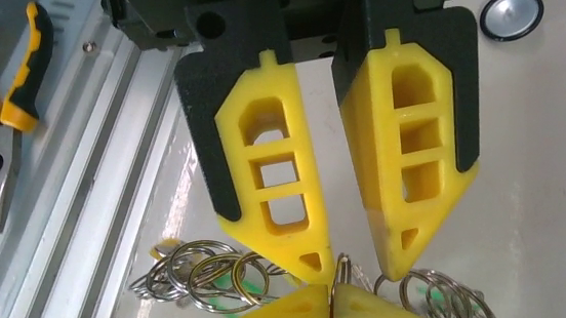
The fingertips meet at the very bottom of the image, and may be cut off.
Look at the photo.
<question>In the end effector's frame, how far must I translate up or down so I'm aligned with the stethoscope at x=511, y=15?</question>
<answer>3.4 cm up</answer>
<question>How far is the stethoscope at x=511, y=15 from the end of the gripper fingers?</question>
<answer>29.6 cm</answer>
